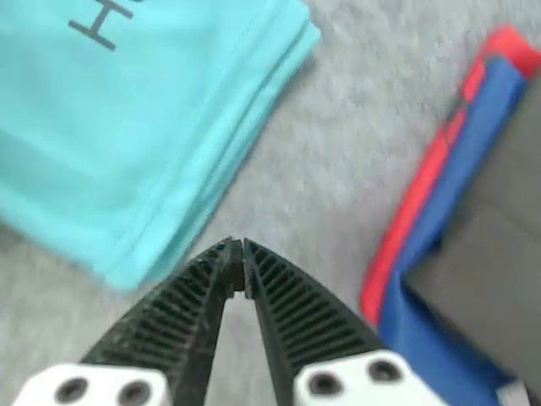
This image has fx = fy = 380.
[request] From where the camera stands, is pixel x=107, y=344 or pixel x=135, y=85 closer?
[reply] pixel x=107, y=344
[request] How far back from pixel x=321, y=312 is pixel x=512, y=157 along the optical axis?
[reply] 61 mm
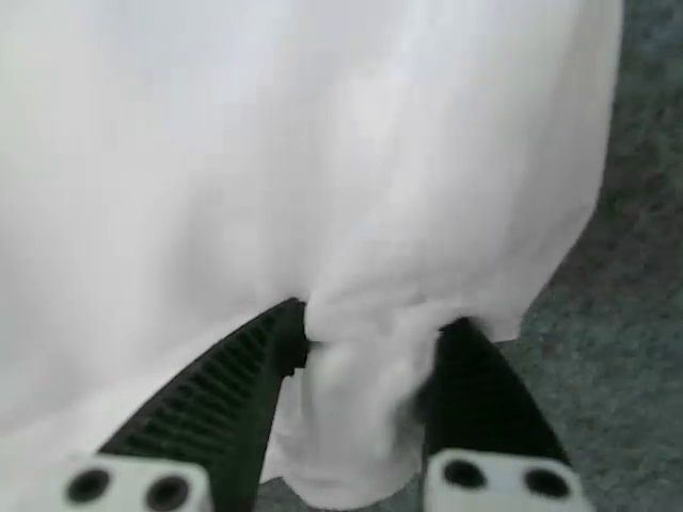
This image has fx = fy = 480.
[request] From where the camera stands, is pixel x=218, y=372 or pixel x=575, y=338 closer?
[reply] pixel x=218, y=372
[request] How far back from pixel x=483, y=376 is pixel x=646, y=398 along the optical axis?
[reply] 38 mm
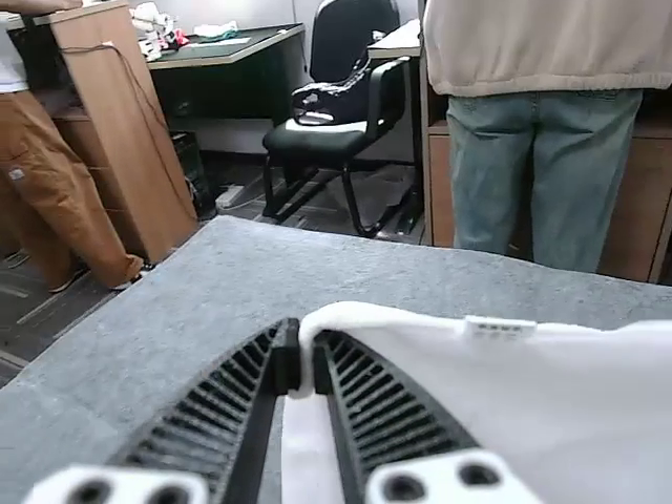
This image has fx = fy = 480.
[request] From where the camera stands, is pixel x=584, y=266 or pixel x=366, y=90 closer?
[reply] pixel x=584, y=266
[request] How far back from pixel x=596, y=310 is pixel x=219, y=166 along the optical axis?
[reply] 2335 mm
